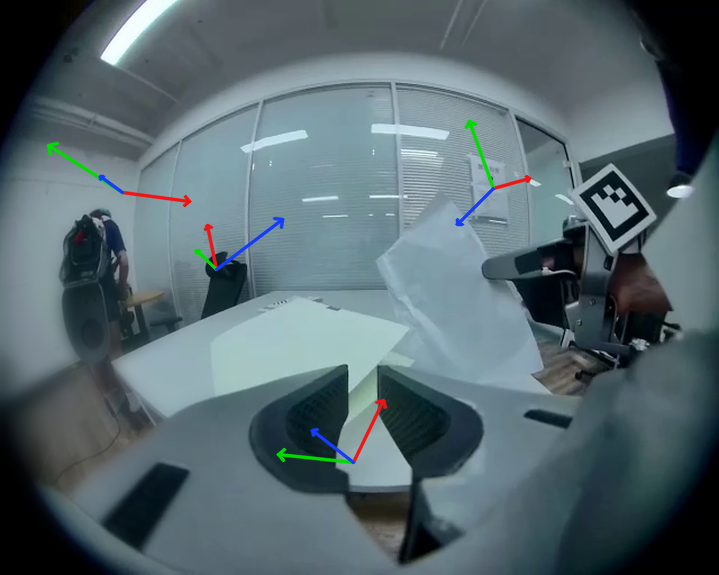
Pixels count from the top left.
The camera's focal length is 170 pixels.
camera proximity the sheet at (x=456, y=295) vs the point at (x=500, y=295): The point at (x=500, y=295)
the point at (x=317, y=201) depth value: 1031 mm
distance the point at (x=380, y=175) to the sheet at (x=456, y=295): 1053 mm
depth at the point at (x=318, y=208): 1038 mm
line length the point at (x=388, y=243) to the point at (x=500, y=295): 918 mm
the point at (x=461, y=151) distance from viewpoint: 927 mm
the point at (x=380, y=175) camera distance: 988 mm
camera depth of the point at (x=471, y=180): 961 mm
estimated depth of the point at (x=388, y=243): 1058 mm
